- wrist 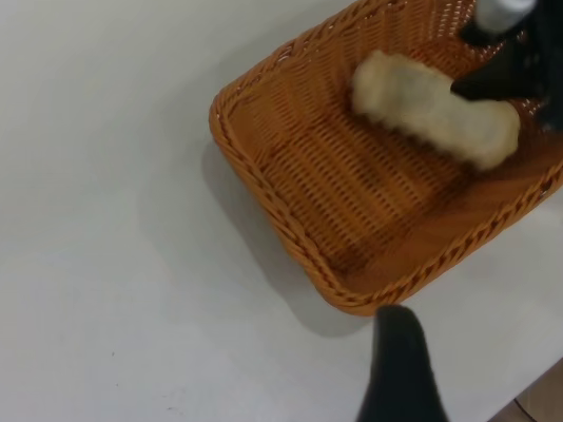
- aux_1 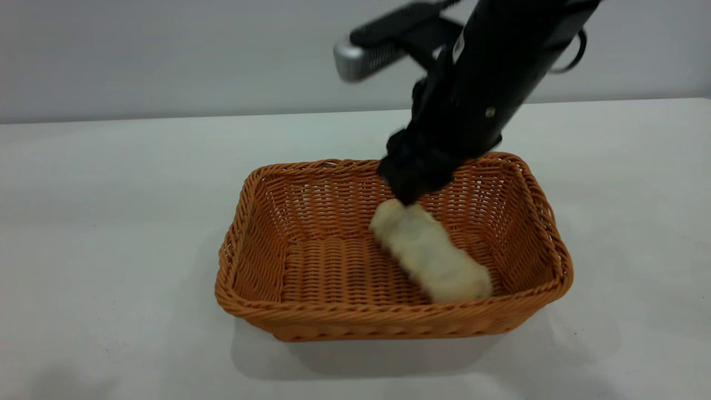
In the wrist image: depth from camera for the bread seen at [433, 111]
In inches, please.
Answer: 20 inches
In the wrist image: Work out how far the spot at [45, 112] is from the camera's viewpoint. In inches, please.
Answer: 21 inches
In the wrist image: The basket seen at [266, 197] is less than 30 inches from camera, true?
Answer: Yes
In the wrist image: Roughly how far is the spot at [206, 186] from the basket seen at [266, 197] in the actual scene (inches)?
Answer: 4 inches
